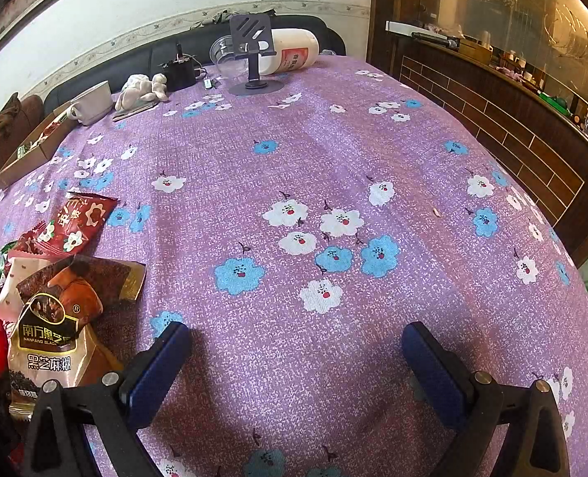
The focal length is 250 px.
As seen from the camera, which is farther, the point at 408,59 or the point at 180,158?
the point at 408,59

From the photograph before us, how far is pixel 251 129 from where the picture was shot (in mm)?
234

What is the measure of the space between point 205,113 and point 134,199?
158 millimetres

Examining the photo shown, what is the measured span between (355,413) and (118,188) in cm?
23.9

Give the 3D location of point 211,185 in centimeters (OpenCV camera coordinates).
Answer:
(-6.1, -4.0, 17.9)

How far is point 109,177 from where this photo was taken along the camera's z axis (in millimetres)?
197

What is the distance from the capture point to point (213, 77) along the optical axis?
378mm

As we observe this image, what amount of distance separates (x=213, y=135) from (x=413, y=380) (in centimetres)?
25.5

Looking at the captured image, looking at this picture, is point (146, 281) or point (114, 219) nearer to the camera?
point (146, 281)

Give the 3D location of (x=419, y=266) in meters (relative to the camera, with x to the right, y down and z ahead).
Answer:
(0.070, 0.015, 0.128)

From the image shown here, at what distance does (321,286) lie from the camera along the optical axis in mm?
126

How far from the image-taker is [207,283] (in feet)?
0.421

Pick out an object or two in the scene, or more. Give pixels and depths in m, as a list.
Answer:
- purple floral tablecloth (329, 154): 0.198 m

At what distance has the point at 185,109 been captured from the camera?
0.287 m

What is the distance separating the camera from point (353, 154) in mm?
195

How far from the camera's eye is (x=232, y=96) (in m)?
0.306

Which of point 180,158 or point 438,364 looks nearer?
point 438,364

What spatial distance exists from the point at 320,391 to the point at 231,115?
0.275 metres
